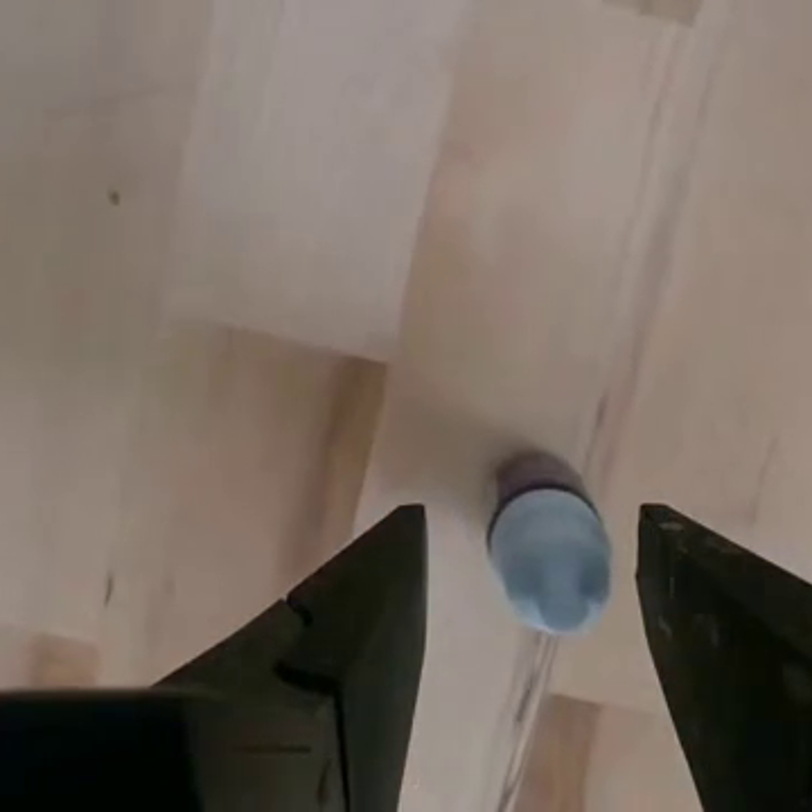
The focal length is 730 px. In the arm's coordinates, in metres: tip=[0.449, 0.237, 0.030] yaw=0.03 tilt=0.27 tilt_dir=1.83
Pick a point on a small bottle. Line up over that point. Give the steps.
Small bottle: pixel (546, 549)
Going straight down, the gripper lands at: (540, 533)
Error right in the picture ≈ 0.000 m
Error up in the picture ≈ -0.001 m
Picture right, in the arm's axes = (cos(yaw), sin(yaw)) = (cos(0.03), sin(0.03)) = (1.000, 0.030)
Picture up, in the arm's axes = (-sin(yaw), cos(yaw)) = (-0.030, 1.000)
Move = error right · picture right + error up · picture up = 0.000 · (1.000, 0.030) + (-0.001) · (-0.030, 1.000) = (0.000, -0.001) m
Target = tip + move = (0.449, 0.237) + (0.000, -0.001) = (0.449, 0.236) m
Distance to move = √(0.000² + (-0.001)²) = 0.001 m
Already lined up (within 0.02 m)? 0.001 < 0.02, so yes
